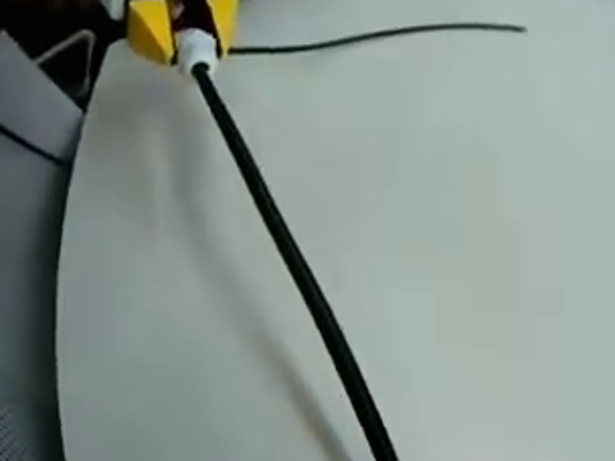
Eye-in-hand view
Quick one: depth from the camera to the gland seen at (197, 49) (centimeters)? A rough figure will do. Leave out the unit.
20

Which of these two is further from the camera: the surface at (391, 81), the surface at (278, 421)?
surface at (391, 81)

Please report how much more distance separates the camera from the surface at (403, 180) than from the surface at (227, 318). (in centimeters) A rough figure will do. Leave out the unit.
5

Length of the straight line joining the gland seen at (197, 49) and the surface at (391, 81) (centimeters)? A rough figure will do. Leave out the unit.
19

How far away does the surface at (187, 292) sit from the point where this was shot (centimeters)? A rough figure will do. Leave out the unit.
21

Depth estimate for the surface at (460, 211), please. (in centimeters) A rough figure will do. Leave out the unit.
22

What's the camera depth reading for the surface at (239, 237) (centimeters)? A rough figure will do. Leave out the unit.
23

